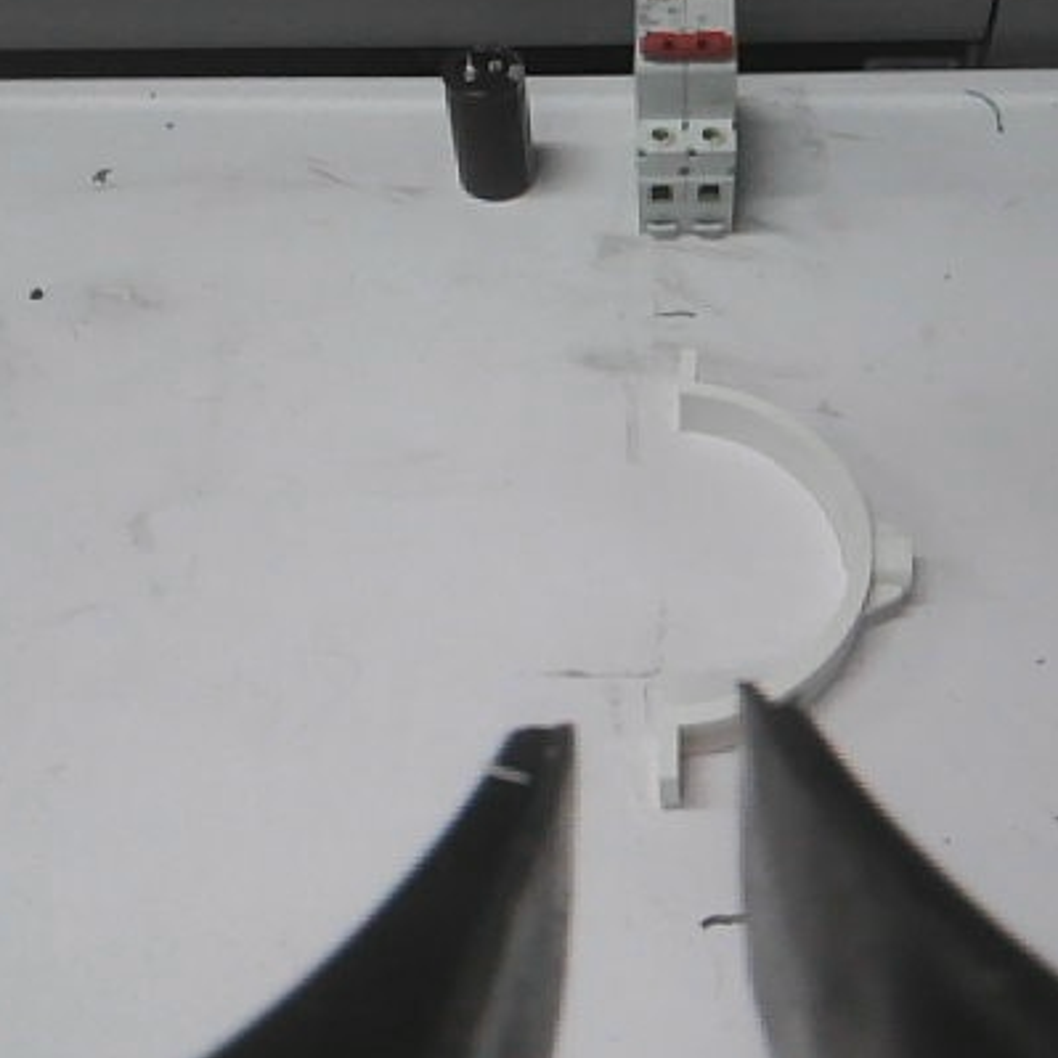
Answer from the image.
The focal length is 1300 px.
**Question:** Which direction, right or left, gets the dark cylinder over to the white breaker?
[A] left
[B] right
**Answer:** [B] right

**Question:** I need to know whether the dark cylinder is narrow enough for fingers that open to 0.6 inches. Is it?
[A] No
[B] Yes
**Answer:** [A] No

